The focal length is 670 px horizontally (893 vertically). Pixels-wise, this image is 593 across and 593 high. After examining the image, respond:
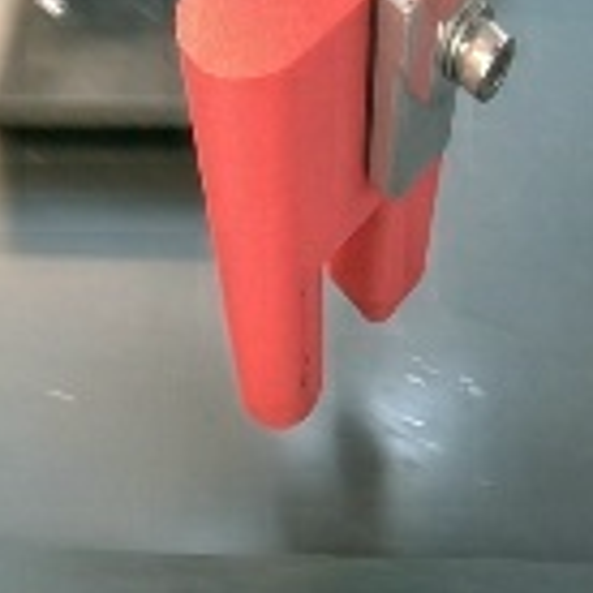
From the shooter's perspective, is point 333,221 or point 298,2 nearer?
point 298,2

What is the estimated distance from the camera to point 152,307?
0.273 meters

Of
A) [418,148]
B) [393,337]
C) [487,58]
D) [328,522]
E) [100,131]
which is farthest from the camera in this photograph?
[100,131]

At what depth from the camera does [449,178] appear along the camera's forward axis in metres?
0.293

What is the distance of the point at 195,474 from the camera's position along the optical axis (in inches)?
9.71

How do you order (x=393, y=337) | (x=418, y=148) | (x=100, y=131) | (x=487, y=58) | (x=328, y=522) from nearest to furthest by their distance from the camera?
1. (x=487, y=58)
2. (x=418, y=148)
3. (x=328, y=522)
4. (x=393, y=337)
5. (x=100, y=131)

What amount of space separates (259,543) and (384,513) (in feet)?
0.145

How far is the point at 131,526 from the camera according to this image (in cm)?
24.1

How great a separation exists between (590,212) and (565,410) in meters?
0.073

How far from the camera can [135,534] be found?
0.786ft

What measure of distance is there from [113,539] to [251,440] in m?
0.053

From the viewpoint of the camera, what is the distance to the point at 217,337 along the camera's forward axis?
267mm

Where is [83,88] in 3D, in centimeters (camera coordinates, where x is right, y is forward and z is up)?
(-9.8, 30.8, 7.2)

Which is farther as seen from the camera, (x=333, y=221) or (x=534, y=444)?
(x=534, y=444)

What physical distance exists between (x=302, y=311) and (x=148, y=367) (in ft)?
0.409

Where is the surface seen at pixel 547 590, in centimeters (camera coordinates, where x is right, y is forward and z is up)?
(7.8, 20.9, -6.8)

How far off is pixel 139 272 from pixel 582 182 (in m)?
0.194

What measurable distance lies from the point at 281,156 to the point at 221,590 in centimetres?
12.6

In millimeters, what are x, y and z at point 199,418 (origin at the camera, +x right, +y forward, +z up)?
(-36, 255, -34)

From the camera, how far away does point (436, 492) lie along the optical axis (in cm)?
24.2

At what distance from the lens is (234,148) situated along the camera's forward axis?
11.9 cm

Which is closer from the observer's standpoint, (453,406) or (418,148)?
(418,148)

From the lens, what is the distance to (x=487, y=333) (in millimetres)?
264
